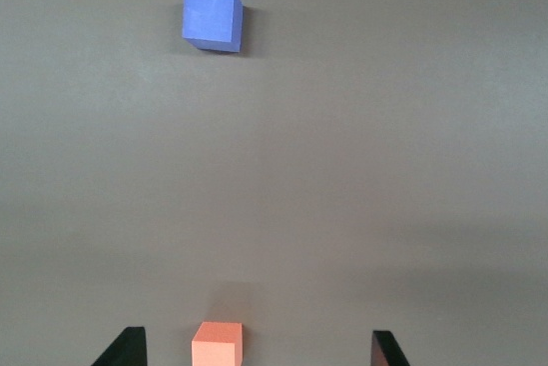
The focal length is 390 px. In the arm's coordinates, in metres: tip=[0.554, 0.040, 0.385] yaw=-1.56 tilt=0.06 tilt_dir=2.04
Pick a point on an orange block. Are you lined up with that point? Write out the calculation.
Orange block: at (217, 352)
Where the gripper would land: (292, 199)
Gap right in the picture ≈ -0.104 m
Gap up in the picture ≈ -0.205 m
Picture right, in the arm's axes = (cos(yaw), sin(yaw)) = (cos(-1.56), sin(-1.56)) = (0.011, -1.000)
Picture up, in the arm's axes = (-sin(yaw), cos(yaw)) = (1.000, 0.011)
Move = gap right × picture right + gap up × picture up = -0.104 × (0.011, -1.000) + (-0.205) × (1.000, 0.011) = (-0.206, 0.102) m
Target = tip + move = (0.554, 0.040) + (-0.206, 0.102) = (0.348, 0.142) m
Length of the move = √((-0.206)² + 0.102²) = 0.230 m
Lined up (within 0.02 m)? 0.230 ≥ 0.02, so no
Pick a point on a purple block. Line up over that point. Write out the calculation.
Purple block: at (213, 17)
Where the gripper would land: (292, 199)
Gap right in the picture ≈ -0.088 m
Gap up in the picture ≈ 0.227 m
Picture right, in the arm's axes = (cos(yaw), sin(yaw)) = (cos(-1.56), sin(-1.56)) = (0.011, -1.000)
Picture up, in the arm's axes = (-sin(yaw), cos(yaw)) = (1.000, 0.011)
Move = gap right × picture right + gap up × picture up = -0.088 × (0.011, -1.000) + 0.227 × (1.000, 0.011) = (0.226, 0.090) m
Target = tip + move = (0.554, 0.040) + (0.226, 0.090) = (0.780, 0.130) m
Length of the move = √(0.226² + 0.090²) = 0.243 m
Lined up before moving (within 0.02 m)? 0.243 ≥ 0.02, so no
